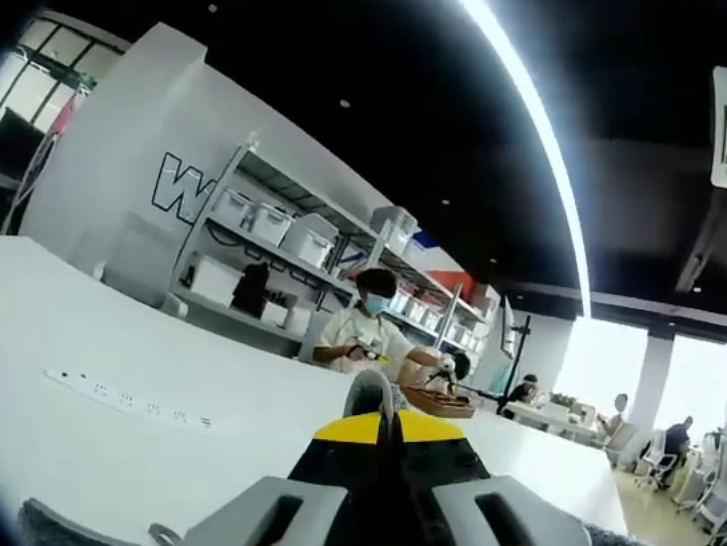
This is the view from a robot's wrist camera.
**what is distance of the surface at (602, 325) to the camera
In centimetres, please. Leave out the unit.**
400.5

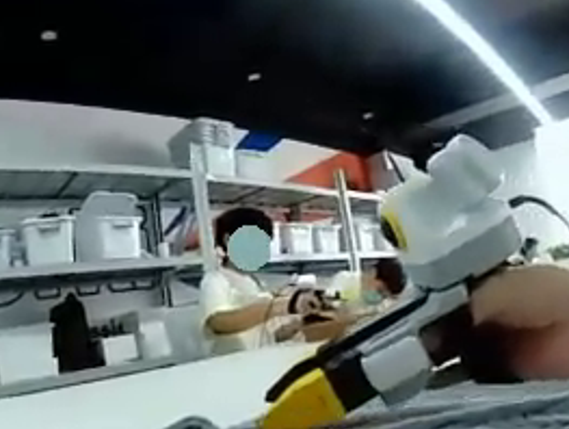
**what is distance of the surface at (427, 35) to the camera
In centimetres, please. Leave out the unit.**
354.2

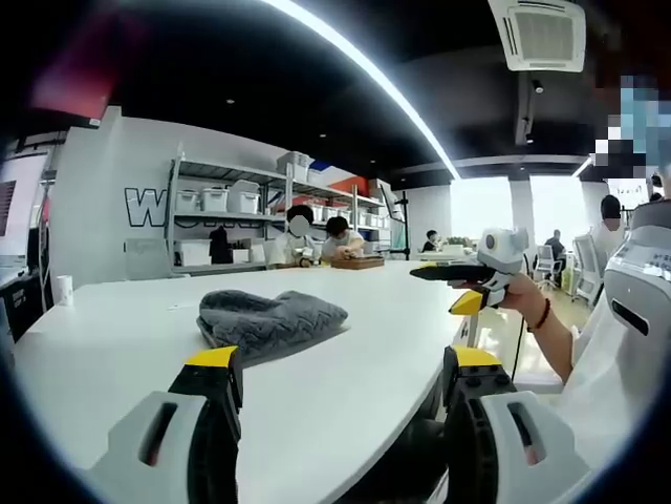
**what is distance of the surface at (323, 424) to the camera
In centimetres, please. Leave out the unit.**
15.9

